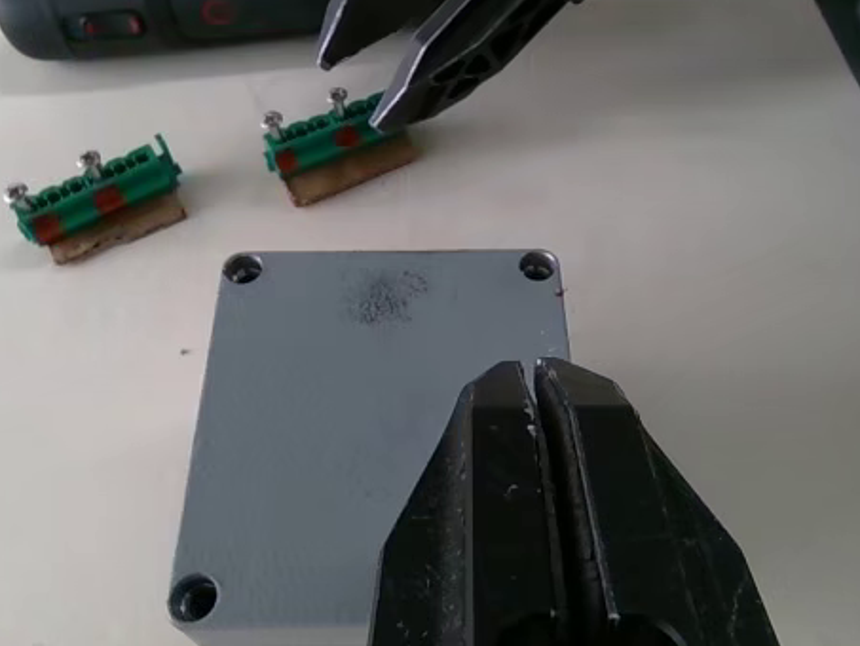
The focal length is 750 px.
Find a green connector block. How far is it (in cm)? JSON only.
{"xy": [63, 209], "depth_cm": 22.0}
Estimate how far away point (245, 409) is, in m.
0.139
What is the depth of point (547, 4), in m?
0.218
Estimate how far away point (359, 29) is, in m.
0.235
